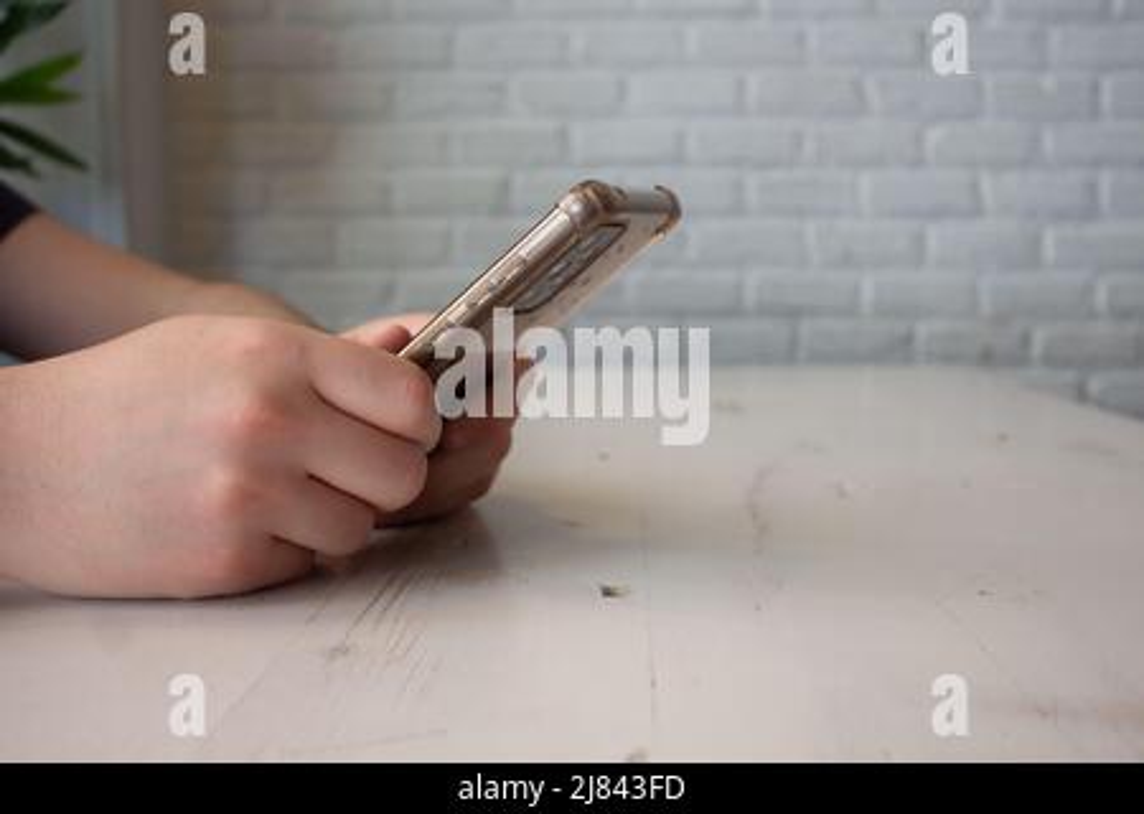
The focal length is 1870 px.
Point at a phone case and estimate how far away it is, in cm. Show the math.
Location: (558, 263)
Endpoints: (405, 357), (669, 192)
Apparent size = √((669 - 405)² + (357 - 192)²) = 311 px
True size ≈ 10.5 cm
Distance from the camera = focal length · true size / apparent size = 1870 · 10.5 / 311 = 63.1 cm
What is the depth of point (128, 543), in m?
0.591
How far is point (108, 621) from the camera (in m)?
0.586
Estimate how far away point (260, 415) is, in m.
0.594
